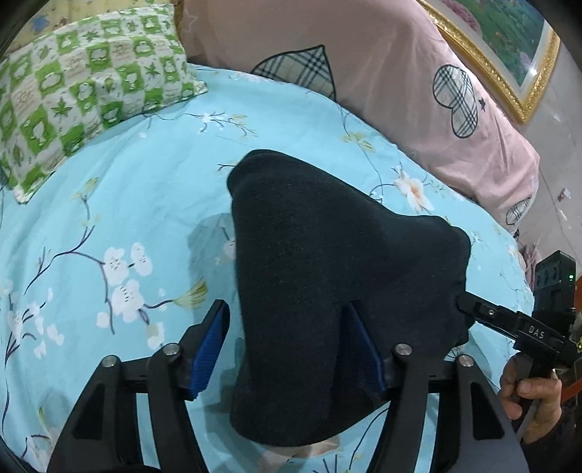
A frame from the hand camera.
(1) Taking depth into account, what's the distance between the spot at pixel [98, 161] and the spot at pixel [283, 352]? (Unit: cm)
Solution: 24.8 centimeters or so.
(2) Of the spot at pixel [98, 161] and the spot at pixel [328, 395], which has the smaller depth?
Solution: The closer one is the spot at pixel [328, 395].
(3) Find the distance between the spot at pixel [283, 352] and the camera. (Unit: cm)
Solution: Its depth is about 8.2 centimeters.
